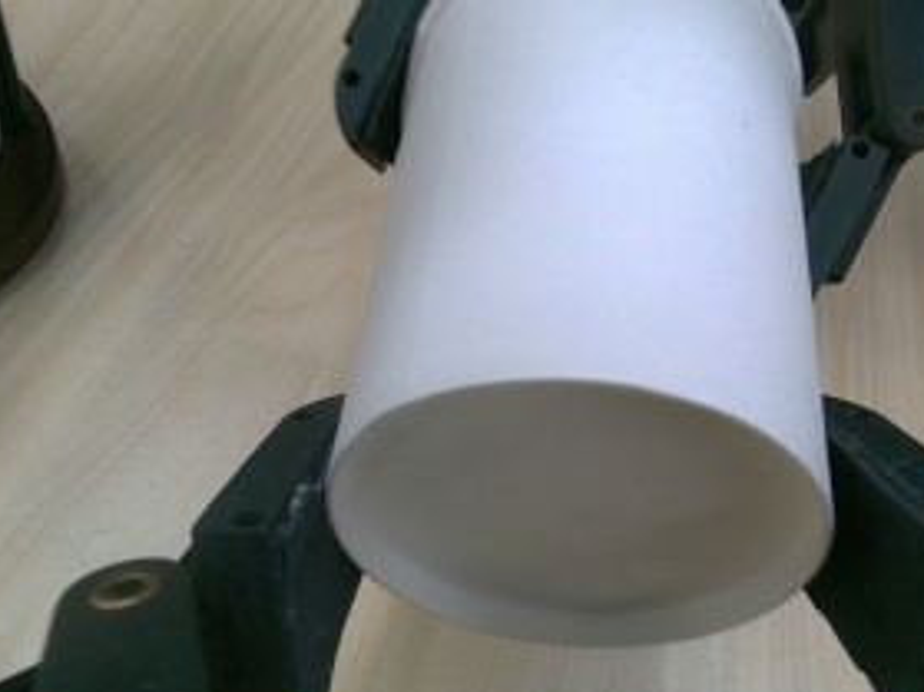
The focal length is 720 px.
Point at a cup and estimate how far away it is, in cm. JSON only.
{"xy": [584, 299], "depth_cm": 6.4}
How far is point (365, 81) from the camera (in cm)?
12.8
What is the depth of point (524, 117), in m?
0.076
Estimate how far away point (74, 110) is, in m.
0.208
